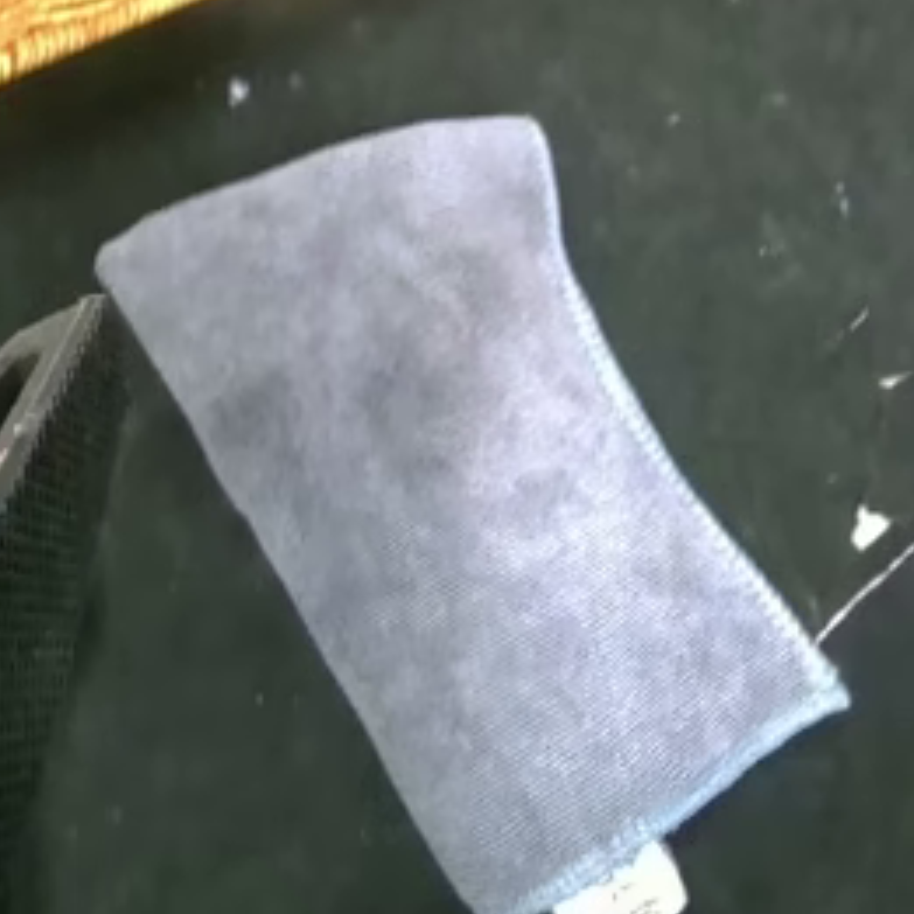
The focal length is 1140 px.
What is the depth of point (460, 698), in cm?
23.5
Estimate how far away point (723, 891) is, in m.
0.257
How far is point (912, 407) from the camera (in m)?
0.319
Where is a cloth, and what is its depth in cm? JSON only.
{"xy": [576, 660], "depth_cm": 24.4}
